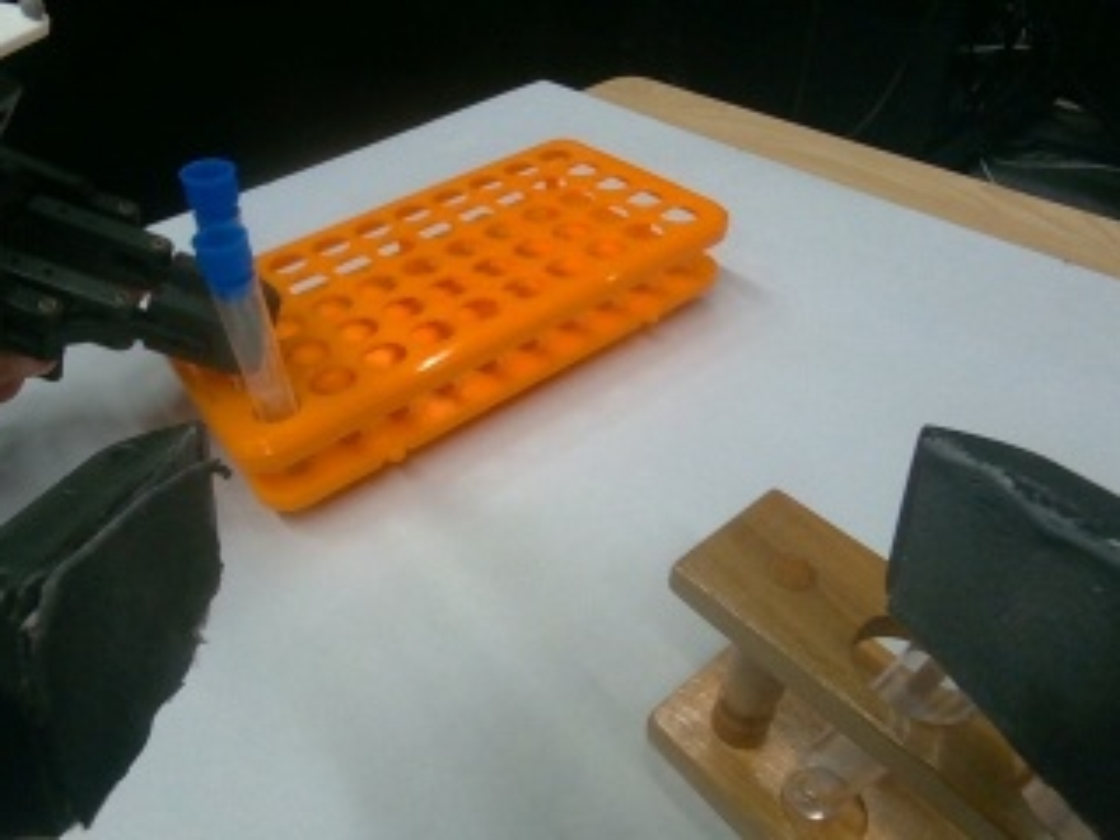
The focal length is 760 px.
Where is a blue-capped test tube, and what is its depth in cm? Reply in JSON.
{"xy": [211, 180], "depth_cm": 21.5}
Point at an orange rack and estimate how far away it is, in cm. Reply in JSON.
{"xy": [484, 281], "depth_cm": 32.2}
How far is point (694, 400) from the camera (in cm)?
32.5
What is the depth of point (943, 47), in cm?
132.9
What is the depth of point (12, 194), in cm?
25.4
